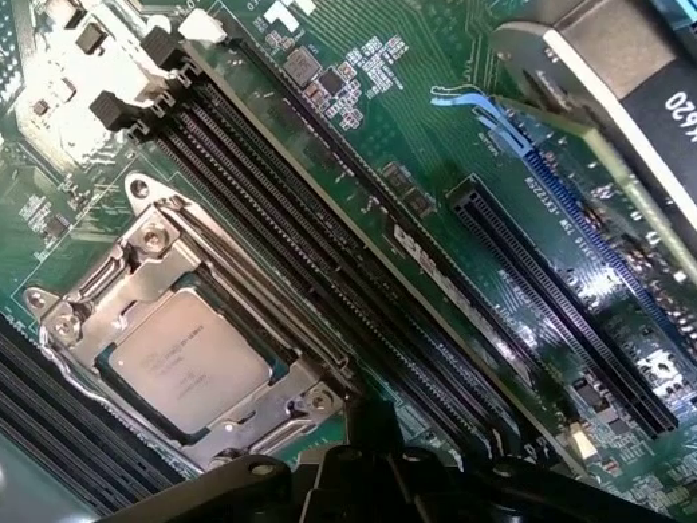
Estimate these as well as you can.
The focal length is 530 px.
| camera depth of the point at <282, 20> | 12.9 cm |
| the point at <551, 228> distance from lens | 14.2 cm |
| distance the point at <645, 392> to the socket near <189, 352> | 13.0 cm |
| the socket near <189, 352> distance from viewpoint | 15.9 cm |
